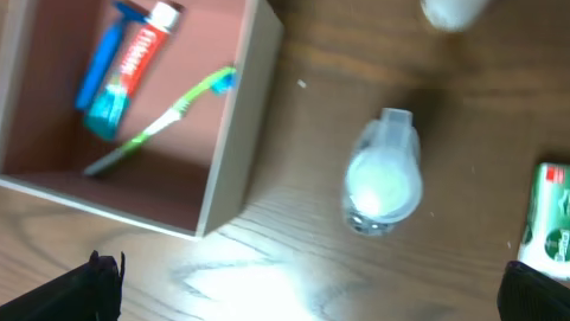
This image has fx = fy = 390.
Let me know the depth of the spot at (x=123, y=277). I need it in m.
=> It's about 0.404 metres away.
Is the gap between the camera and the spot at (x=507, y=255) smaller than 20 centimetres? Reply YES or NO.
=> NO.
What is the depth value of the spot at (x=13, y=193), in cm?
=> Approximately 42.5 centimetres.
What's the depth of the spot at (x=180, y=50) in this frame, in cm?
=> 37.8 centimetres.
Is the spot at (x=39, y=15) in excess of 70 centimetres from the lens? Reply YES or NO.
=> NO.
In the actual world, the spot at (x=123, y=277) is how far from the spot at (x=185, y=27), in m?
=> Somewhere around 0.259 metres.
